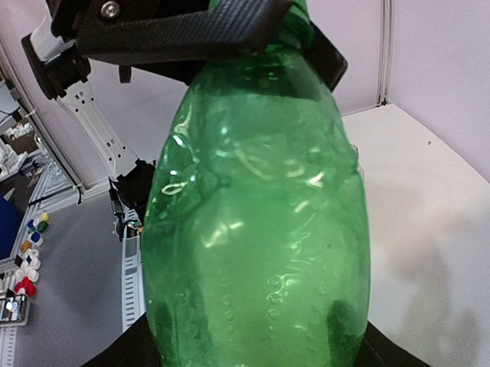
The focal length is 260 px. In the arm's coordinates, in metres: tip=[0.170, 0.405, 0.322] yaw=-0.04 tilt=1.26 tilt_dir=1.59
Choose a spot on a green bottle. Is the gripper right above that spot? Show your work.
Green bottle: pixel (256, 240)
Spot straight below the gripper: (249, 317)
Gap right in the picture ≈ 0.012 m
Gap up in the picture ≈ -0.003 m
Picture right, in the arm's axes = (cos(yaw), sin(yaw)) = (cos(-0.04), sin(-0.04)) = (0.999, -0.040)
Picture up, in the arm's axes = (-sin(yaw), cos(yaw)) = (0.040, 0.999)
Move = gap right × picture right + gap up × picture up = 0.012 × (0.999, -0.040) + (-0.003) × (0.040, 0.999) = (0.012, -0.003) m
Target = tip + move = (0.170, 0.405) + (0.012, -0.003) = (0.182, 0.402) m
Length of the move = √(0.012² + (-0.003)²) = 0.012 m
Lined up (within 0.02 m)? 0.012 < 0.02, so yes
